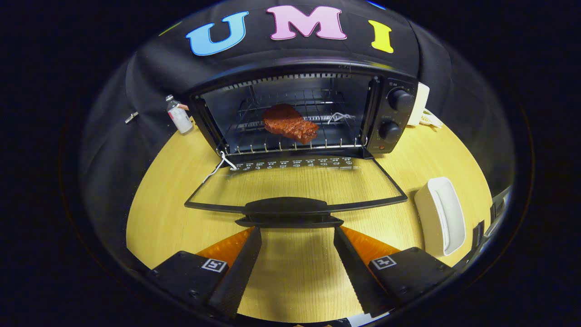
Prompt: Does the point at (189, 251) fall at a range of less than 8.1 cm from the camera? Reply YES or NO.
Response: NO

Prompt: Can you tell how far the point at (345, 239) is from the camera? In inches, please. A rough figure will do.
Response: I'd estimate 4 in.

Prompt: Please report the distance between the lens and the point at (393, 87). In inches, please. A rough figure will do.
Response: The point at (393, 87) sits about 5 in away.

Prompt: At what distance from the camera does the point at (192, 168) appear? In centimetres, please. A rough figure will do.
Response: 30 cm or so.

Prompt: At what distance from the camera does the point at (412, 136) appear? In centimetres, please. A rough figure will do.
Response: Somewhere near 31 cm.

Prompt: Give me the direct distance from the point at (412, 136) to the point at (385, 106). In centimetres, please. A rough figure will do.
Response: Best guess: 25 cm.

